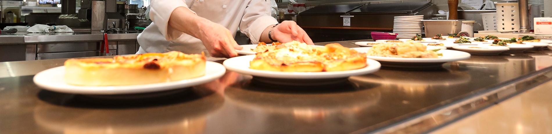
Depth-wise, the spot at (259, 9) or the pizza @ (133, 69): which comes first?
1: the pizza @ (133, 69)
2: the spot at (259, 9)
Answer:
1
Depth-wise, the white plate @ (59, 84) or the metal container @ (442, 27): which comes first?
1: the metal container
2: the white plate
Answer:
2
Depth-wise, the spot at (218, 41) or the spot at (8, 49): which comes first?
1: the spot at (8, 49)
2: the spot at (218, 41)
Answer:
2
